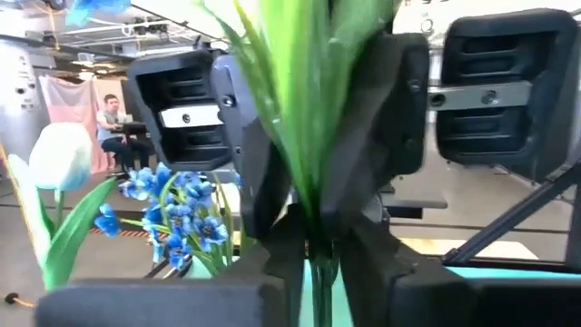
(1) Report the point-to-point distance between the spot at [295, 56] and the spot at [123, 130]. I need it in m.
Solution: Approx. 4.39 meters
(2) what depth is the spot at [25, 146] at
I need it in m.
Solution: Approx. 4.44 meters
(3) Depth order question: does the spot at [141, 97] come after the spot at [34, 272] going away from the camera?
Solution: No
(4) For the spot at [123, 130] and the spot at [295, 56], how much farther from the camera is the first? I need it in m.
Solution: Approx. 3.75 meters
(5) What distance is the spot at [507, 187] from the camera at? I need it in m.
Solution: Approx. 3.45 meters
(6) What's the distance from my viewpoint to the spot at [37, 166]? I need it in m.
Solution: Approx. 0.19 meters
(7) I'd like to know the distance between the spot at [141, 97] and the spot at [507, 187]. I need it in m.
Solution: Approx. 4.22 meters
